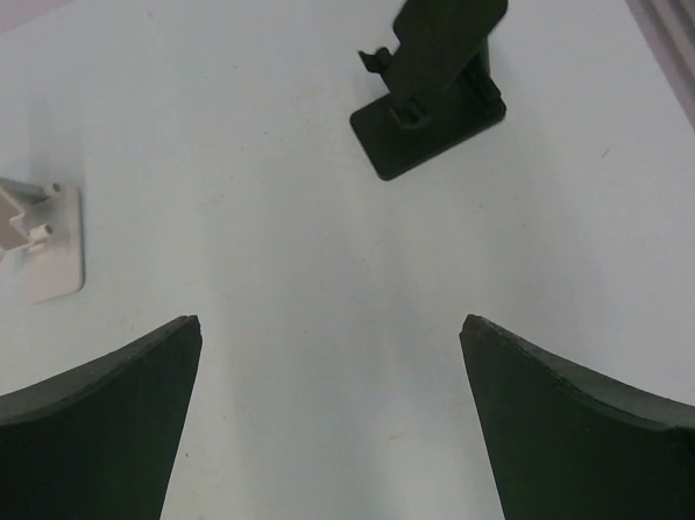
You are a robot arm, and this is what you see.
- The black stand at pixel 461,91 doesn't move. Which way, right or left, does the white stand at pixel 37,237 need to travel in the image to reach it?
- Right.
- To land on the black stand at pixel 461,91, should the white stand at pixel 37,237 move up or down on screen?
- Up.
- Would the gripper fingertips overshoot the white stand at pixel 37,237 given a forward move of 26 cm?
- Yes.
